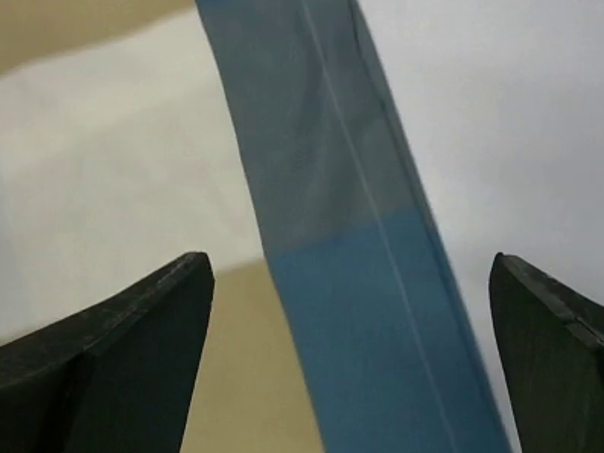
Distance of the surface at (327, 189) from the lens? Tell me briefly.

29.1 cm or so.

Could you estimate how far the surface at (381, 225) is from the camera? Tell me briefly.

About 28.5 cm.

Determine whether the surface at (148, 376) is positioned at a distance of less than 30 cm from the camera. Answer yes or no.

yes

